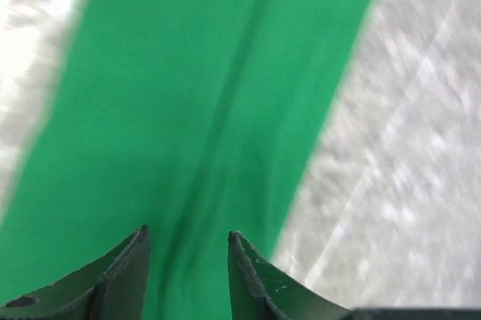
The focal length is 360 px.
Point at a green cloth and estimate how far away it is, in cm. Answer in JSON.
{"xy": [200, 81], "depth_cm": 21.8}
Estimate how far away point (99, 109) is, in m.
0.20
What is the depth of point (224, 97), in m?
0.23
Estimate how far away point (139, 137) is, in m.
0.21
